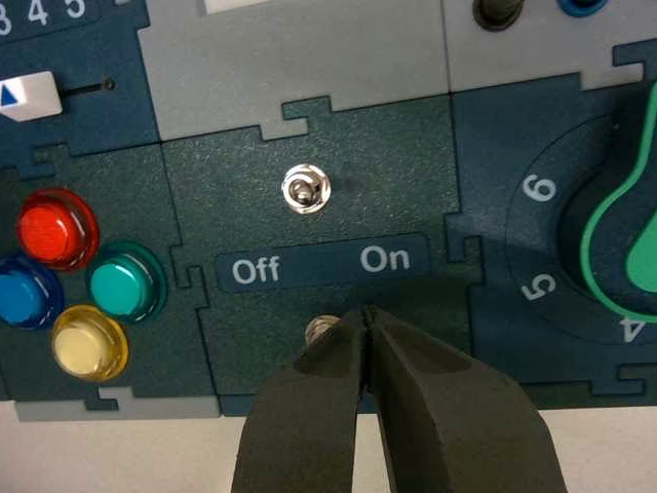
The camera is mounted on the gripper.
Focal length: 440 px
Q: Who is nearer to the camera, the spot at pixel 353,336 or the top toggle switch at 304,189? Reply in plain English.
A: Comparing the spot at pixel 353,336 and the top toggle switch at 304,189, the smaller distance from the camera belongs to the spot at pixel 353,336.
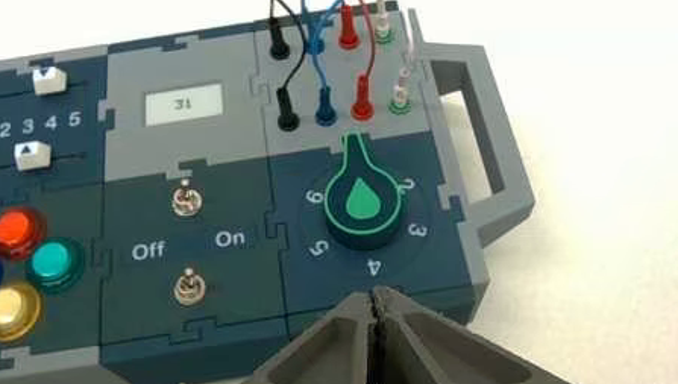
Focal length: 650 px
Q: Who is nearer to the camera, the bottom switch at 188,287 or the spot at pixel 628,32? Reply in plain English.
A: Comparing the bottom switch at 188,287 and the spot at pixel 628,32, the smaller distance from the camera belongs to the bottom switch at 188,287.
